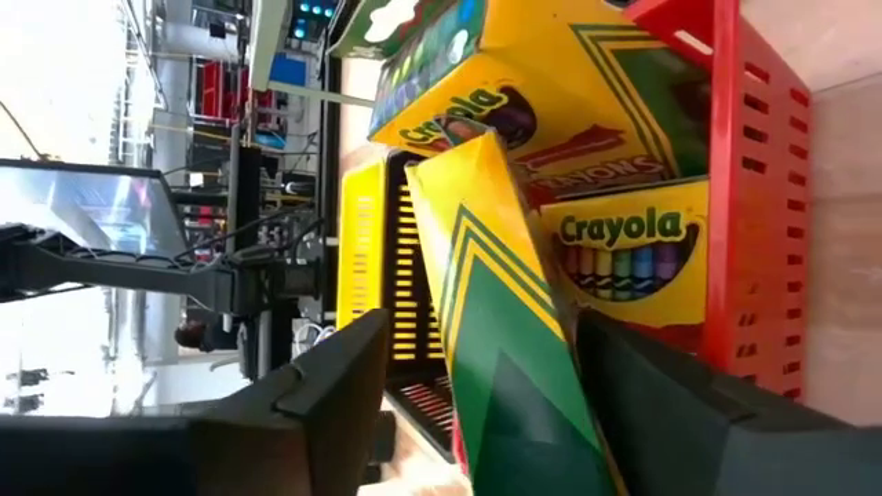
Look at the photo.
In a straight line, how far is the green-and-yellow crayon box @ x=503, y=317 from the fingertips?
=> About 18 millimetres from the green-and-yellow crayon box @ x=503, y=317.
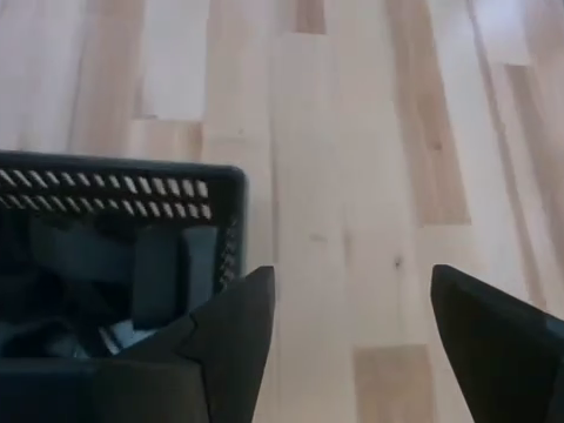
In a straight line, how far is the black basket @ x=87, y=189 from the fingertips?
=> About 152 millimetres from the black basket @ x=87, y=189.
